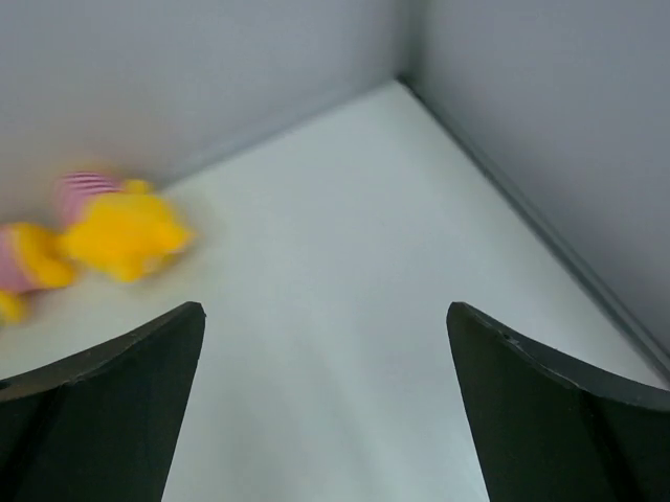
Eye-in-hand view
Query: How far into the scene is the surface at (414, 259), counting from the camera?
Result: It's about 448 mm away.
Query: Depth comparison between the surface at (653, 197) and the surface at (125, 95): which is farther?
Result: The surface at (125, 95) is deeper.
Query: Could you work out the distance between the surface at (125, 95) and the surface at (653, 197)?
Result: Estimated: 544 mm.
Query: For this image, determine the depth of the surface at (281, 439).
Result: It's 386 mm away.
Query: I want to know how far the surface at (414, 259) is from the surface at (570, 53).
Result: Around 233 mm.
Query: Is the surface at (577, 194) set back farther from the camera than the surface at (570, 53)?
Result: Yes.
Query: Need depth of the surface at (523, 291) from the camera.
Result: It's 416 mm away.
